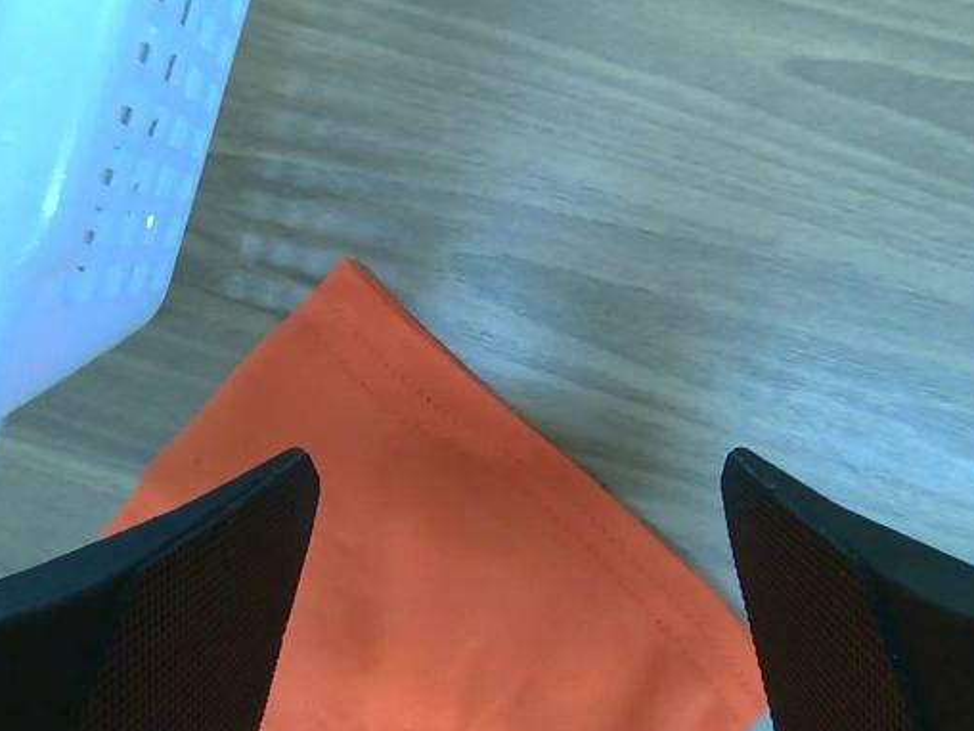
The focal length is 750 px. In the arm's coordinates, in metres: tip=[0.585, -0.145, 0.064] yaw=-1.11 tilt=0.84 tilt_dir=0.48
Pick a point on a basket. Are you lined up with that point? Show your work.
Basket: at (88, 20)
Where the gripper would land if lowered straight down: (525, 442)
Offset right in the image ~ -0.042 m
Offset up in the image ~ 0.061 m
Image right, in the arm's axes = (cos(yaw), sin(yaw)) = (cos(-1.11), sin(-1.11)) = (0.445, -0.896)
Image up, in the arm's axes = (-sin(yaw), cos(yaw)) = (0.896, 0.445)
Move = offset right * image right + offset up * image up = -0.042 * (0.445, -0.896) + 0.061 * (0.896, 0.445) = (0.036, 0.065) m
Target = tip + move = (0.585, -0.145) + (0.036, 0.065) = (0.621, -0.080) m
Distance to move = sqrt(0.036**2 + 0.065**2) = 0.074 m
Lined up (within 0.02 m)? 0.074 >= 0.02, so no
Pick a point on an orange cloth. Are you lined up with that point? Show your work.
Orange cloth: at (506, 655)
Where the gripper would land if lowered straight down: (525, 442)
Offset right in the image ~ -0.006 m
Offset up in the image ~ -0.055 m
Image right, in the arm's axes = (cos(yaw), sin(yaw)) = (cos(-1.11), sin(-1.11)) = (0.445, -0.896)
Image up, in the arm's axes = (-sin(yaw), cos(yaw)) = (0.896, 0.445)
Move = offset right * image right + offset up * image up = -0.006 * (0.445, -0.896) + (-0.055) * (0.896, 0.445) = (-0.052, -0.019) m
Target = tip + move = (0.585, -0.145) + (-0.052, -0.019) = (0.533, -0.164) m
Distance to move = sqrt((-0.052)**2 + (-0.019)**2) = 0.055 m
Lined up (within 0.02 m)? 0.055 >= 0.02, so no
